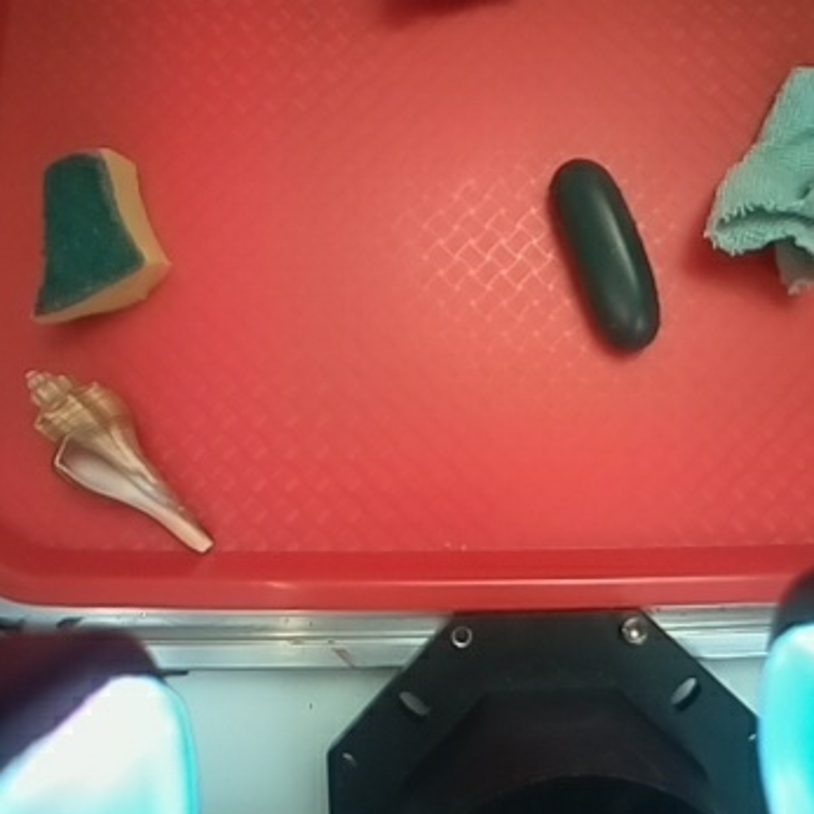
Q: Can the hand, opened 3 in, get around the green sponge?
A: Yep.
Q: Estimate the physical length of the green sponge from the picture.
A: About 2.5 in.
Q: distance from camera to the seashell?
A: About 11.4 in.
